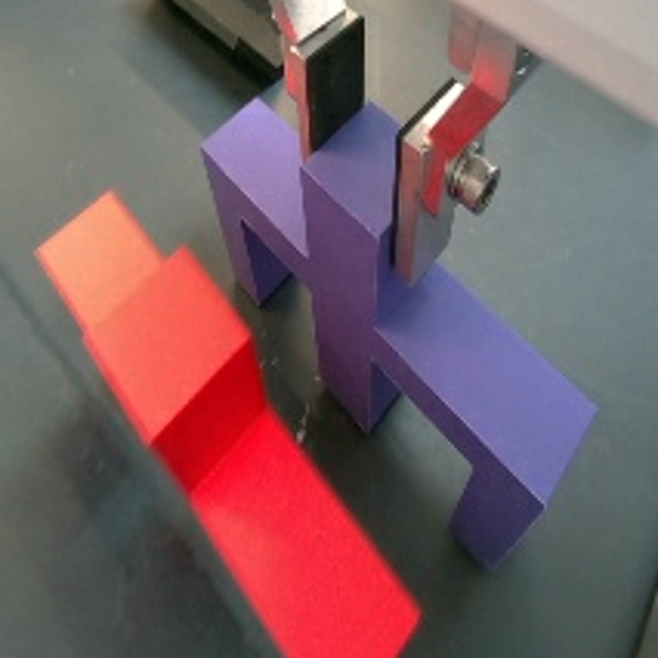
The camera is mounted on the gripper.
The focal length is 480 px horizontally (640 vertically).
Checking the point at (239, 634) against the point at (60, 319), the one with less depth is the point at (239, 634).
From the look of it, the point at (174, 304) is twelve centimetres from the camera.
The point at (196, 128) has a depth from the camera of twenty-nine centimetres.
